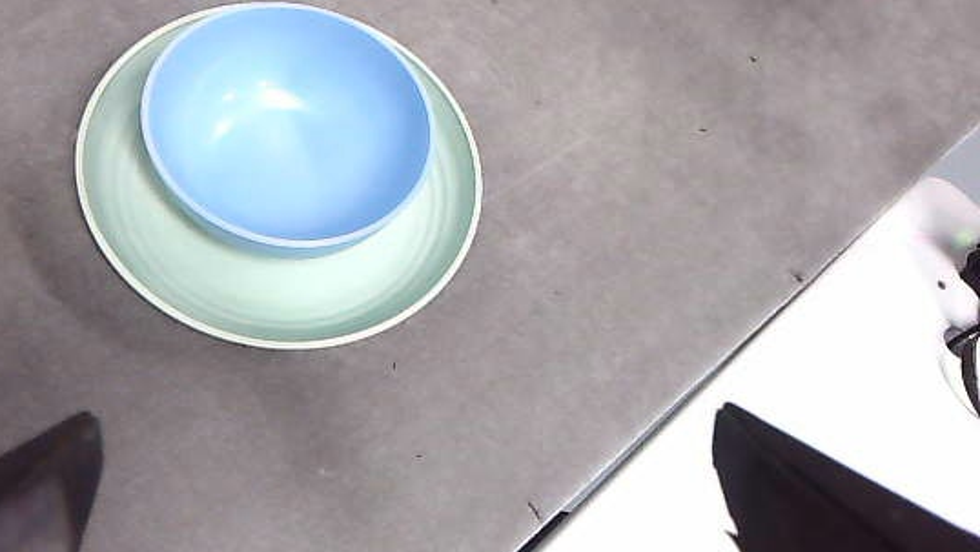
Operator: Ignoring left and right, is the bowl near (x=290, y=126) up or down from the green plate near (x=257, y=299) in the picture?
A: down
B: up
Robot: B
Operator: Give the horizontal direction the green plate near (x=257, y=299) has to move in to be centred in the image.
A: right
B: left
Robot: A
Operator: Suppose the fingers open to 30 cm. Is the bowl near (x=290, y=126) narrow enough to slip between them?
A: No
B: Yes
Robot: B
Operator: Select right or left: which way should the bowl near (x=290, y=126) move to be centred horizontally in this photo?
A: right
B: left
Robot: A
